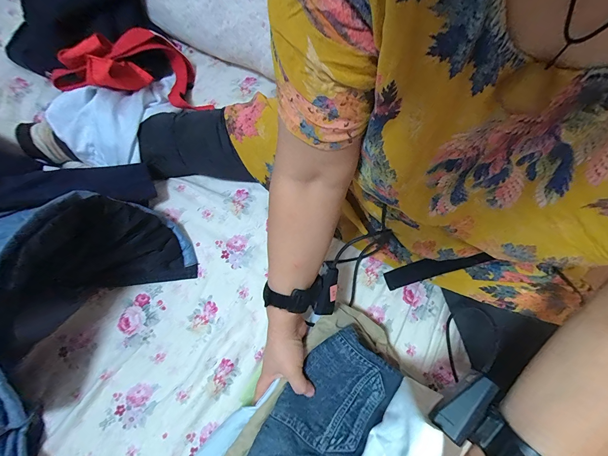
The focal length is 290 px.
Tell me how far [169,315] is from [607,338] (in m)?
0.55

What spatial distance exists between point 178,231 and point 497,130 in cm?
48.9

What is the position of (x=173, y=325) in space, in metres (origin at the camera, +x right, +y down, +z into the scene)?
(-0.224, 0.167, 0.499)

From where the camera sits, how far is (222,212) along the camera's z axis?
54.8cm

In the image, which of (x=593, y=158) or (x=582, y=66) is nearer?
(x=582, y=66)

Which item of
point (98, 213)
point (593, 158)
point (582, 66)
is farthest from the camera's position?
point (98, 213)

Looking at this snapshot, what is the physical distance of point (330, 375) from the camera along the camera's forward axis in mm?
397

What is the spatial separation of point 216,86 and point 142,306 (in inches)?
18.21

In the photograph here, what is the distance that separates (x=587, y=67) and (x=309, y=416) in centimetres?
43.5

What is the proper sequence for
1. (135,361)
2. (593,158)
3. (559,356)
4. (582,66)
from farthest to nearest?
(135,361) > (559,356) > (593,158) > (582,66)

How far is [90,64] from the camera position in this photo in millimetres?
492

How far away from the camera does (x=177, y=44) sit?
659mm

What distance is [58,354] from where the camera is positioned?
47.8cm

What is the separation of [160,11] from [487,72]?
654 millimetres

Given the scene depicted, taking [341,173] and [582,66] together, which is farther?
[341,173]

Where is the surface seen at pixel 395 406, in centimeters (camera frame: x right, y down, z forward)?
(11.0, 21.4, 34.9)

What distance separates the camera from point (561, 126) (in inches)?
7.09

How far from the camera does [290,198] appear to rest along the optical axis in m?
0.31

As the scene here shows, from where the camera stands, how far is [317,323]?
427 mm

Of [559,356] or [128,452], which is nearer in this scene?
[559,356]

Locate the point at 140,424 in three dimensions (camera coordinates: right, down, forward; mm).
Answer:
(-254, 305, 452)

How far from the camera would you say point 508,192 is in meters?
0.25

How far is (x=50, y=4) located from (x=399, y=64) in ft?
2.46
